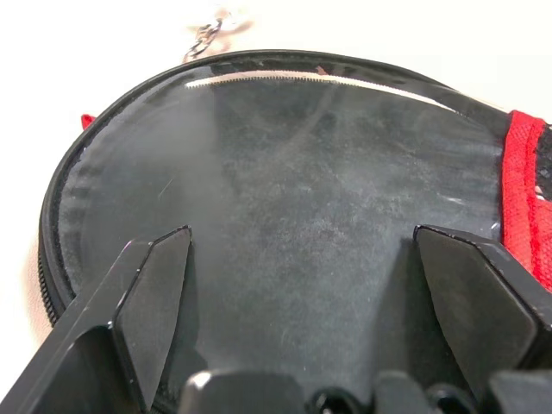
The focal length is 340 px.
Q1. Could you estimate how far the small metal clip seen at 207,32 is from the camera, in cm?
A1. About 20.8 cm.

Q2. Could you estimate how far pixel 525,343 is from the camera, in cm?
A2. About 5.9 cm.

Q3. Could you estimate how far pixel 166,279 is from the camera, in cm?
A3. About 8.2 cm.

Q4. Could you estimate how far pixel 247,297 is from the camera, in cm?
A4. About 9.7 cm.

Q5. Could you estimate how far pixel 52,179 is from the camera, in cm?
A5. About 11.2 cm.

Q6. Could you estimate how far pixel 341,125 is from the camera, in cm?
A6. About 14.9 cm.

